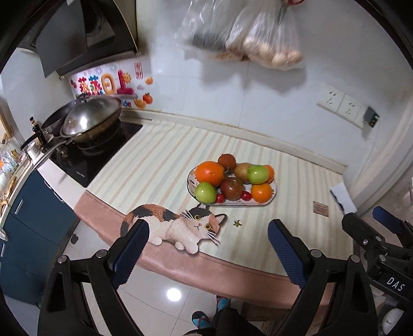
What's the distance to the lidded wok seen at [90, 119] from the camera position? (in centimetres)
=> roughly 45.6 cm
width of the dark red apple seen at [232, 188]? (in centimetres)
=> roughly 6.1 cm
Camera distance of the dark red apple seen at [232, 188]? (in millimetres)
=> roughly 418 mm
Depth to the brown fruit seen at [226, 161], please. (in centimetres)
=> roughly 46.9 cm
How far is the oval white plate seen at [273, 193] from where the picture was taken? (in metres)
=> roughly 0.453 m
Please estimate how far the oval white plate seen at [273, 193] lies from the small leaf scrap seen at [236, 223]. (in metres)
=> roughly 0.146 m
